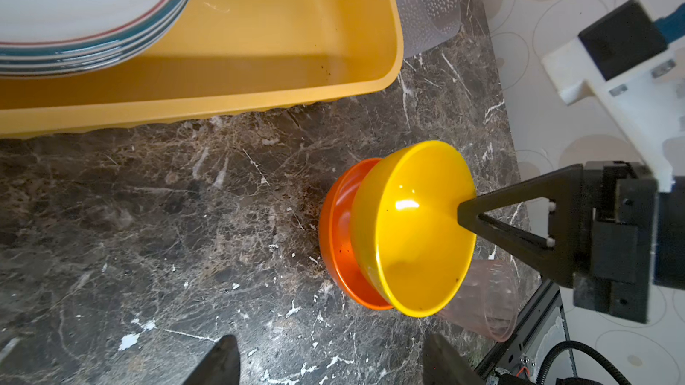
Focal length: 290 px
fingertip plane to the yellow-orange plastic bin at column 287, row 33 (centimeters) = 23.1
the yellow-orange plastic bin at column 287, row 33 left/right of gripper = left
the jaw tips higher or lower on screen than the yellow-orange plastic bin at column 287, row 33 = lower
